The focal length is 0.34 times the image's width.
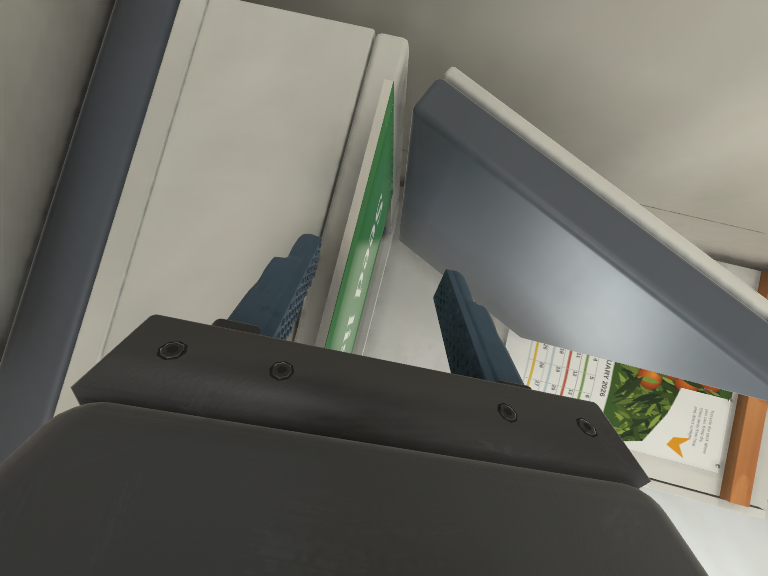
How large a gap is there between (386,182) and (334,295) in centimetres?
11.7

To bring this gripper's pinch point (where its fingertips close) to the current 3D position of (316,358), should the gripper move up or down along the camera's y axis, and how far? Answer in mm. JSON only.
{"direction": "down", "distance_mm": 26}

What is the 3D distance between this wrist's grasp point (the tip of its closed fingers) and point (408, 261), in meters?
0.475

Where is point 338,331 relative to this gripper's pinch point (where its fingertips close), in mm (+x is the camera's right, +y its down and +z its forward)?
(-25, 36, 15)

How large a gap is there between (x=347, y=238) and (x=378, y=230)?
107mm

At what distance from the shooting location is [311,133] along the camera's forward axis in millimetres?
191

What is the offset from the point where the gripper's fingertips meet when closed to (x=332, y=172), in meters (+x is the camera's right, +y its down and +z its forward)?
(-0.033, -0.067, 0.037)

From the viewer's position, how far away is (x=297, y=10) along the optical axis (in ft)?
0.981

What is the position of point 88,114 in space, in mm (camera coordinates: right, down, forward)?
(-204, -120, 196)

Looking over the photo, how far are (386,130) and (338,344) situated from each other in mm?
130

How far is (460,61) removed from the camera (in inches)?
12.21

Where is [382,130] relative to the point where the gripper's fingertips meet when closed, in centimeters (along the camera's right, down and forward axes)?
(0.1, -7.1, -0.5)

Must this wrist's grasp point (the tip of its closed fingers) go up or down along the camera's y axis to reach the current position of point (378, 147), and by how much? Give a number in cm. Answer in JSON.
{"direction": "up", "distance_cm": 6.3}

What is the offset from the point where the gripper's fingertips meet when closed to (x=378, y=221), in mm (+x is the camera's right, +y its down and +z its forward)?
(-3, -43, 76)

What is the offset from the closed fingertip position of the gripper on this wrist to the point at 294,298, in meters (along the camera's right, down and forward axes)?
(-0.031, 0.014, -0.050)

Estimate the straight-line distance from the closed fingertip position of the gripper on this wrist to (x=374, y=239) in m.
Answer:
0.085

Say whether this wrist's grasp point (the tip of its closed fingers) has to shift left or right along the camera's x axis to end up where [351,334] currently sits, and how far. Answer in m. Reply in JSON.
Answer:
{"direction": "left", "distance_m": 0.026}

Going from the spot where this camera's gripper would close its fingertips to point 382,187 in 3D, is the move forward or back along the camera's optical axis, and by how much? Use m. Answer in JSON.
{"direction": "forward", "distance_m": 0.049}

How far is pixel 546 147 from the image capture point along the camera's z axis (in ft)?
0.624

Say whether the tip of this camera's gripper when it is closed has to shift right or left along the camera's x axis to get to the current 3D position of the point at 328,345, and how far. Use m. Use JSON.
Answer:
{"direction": "left", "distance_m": 0.027}
